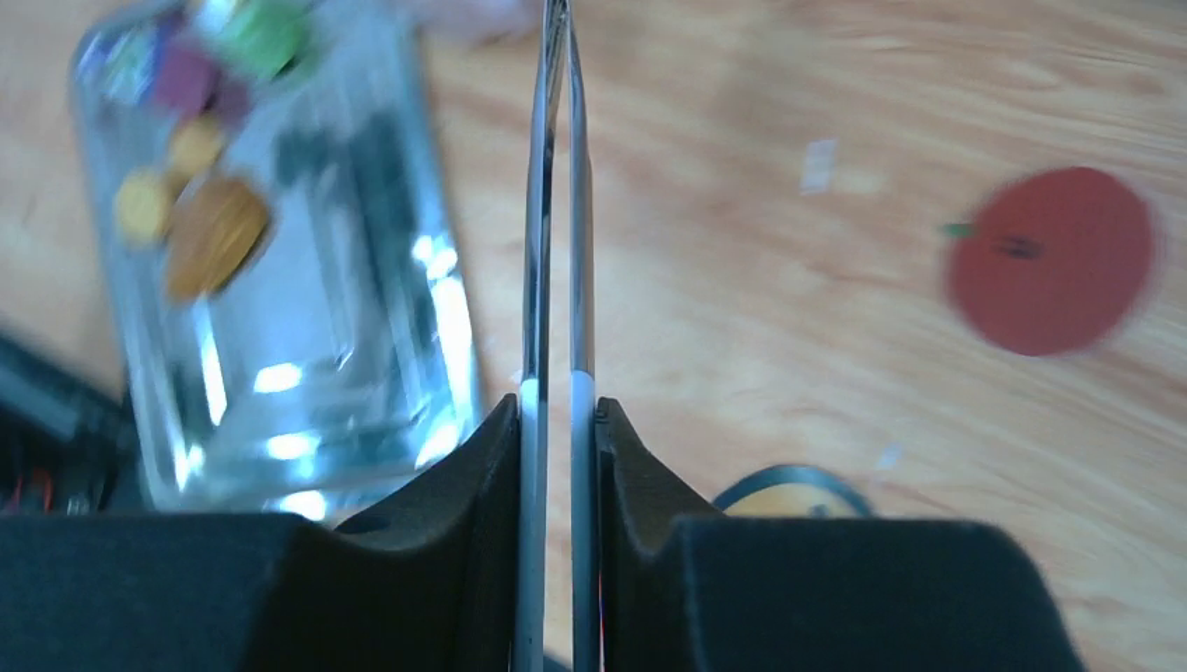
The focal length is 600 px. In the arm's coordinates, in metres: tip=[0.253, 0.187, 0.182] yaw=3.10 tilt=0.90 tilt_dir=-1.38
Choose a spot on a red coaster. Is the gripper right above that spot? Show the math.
Red coaster: at (1049, 272)
Spot straight below the gripper: (667, 372)
Offset right in the image: about 0.170 m
Offset up in the image: about 0.048 m
Image right, in the arm's axes = (cos(yaw), sin(yaw)) = (cos(3.10), sin(3.10)) = (-0.999, 0.042)
Image up, in the arm's axes = (-sin(yaw), cos(yaw)) = (-0.042, -0.999)
Move = offset right * image right + offset up * image up = 0.170 * (-0.999, 0.042) + 0.048 * (-0.042, -0.999) = (-0.172, -0.041) m
Goal = tip + move = (0.253, 0.187) + (-0.172, -0.041) = (0.081, 0.146) m
Length of the move = sqrt((-0.172)^2 + (-0.041)^2) = 0.177 m
Lined up (within 0.02 m)? 0.177 >= 0.02, so no
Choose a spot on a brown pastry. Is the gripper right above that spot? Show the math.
Brown pastry: at (220, 217)
Spot straight below the gripper: (667, 372)
Offset right in the image: about -0.269 m
Offset up in the image: about 0.089 m
Image right, in the arm's axes = (cos(yaw), sin(yaw)) = (cos(3.10), sin(3.10)) = (-0.999, 0.042)
Image up, in the arm's axes = (-sin(yaw), cos(yaw)) = (-0.042, -0.999)
Move = offset right * image right + offset up * image up = -0.269 * (-0.999, 0.042) + 0.089 * (-0.042, -0.999) = (0.265, -0.100) m
Goal = tip + move = (0.253, 0.187) + (0.265, -0.100) = (0.518, 0.087) m
Length of the move = sqrt(0.265^2 + (-0.100)^2) = 0.283 m
Lined up (within 0.02 m)? 0.283 >= 0.02, so no
